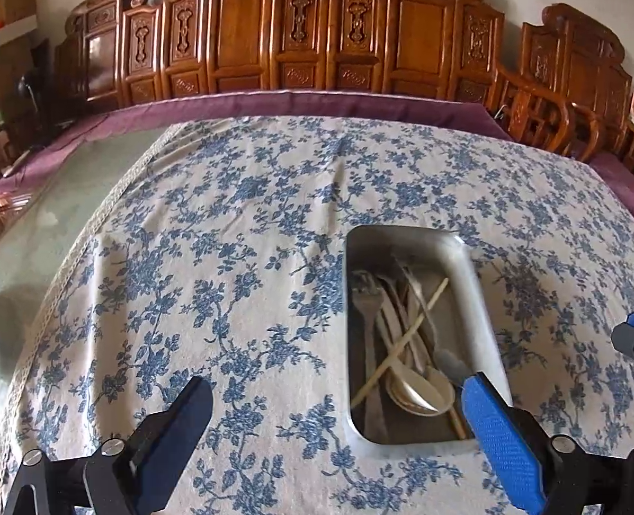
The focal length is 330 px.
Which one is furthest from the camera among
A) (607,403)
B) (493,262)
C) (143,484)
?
(493,262)

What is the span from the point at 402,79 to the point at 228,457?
51.85 inches

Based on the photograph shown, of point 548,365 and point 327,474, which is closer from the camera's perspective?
point 327,474

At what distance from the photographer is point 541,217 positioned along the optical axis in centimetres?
43.5

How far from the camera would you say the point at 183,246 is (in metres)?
0.378

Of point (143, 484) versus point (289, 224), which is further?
point (289, 224)

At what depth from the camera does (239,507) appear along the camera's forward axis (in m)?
0.183

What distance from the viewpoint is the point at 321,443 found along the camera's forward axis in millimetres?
223

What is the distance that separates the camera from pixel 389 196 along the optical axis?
448mm

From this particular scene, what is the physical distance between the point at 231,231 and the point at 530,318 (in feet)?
1.200

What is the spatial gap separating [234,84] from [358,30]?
1.757 feet

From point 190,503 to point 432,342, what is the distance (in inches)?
10.04

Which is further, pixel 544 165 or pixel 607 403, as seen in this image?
pixel 544 165

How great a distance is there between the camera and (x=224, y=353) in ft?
0.915

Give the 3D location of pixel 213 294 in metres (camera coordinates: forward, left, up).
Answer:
(0.326, 0.108, -0.037)

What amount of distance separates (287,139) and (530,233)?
1.445 ft

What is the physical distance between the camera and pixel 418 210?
1.401 ft

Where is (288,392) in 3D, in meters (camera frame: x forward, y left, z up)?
(0.254, 0.024, -0.112)

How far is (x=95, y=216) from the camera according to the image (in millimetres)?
428

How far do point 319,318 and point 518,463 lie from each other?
9.81 inches

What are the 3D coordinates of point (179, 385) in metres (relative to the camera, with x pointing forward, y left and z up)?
(0.254, 0.124, -0.110)

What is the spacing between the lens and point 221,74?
3.785 ft

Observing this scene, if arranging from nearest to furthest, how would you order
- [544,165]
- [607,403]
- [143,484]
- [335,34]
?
[143,484] → [607,403] → [544,165] → [335,34]
